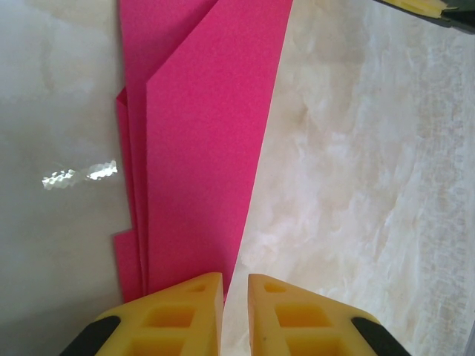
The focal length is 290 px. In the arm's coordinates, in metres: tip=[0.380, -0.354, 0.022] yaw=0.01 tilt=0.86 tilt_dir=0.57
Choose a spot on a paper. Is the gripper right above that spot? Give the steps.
Paper: pixel (200, 148)
Spot straight below the gripper: (226, 283)
Gap right in the image ~ -0.013 m
Gap up in the image ~ 0.044 m
Image right, in the arm's axes = (cos(yaw), sin(yaw)) = (cos(0.01), sin(0.01)) = (1.000, 0.010)
Image up, in the arm's axes = (-sin(yaw), cos(yaw)) = (-0.010, 1.000)
Move = gap right * image right + gap up * image up = -0.013 * (1.000, 0.010) + 0.044 * (-0.010, 1.000) = (-0.013, 0.044) m
Goal = tip + move = (0.380, -0.354) + (-0.013, 0.044) = (0.367, -0.310) m
Distance to move = sqrt((-0.013)**2 + 0.044**2) = 0.046 m
Lined up (within 0.02 m)? 0.046 >= 0.02, so no
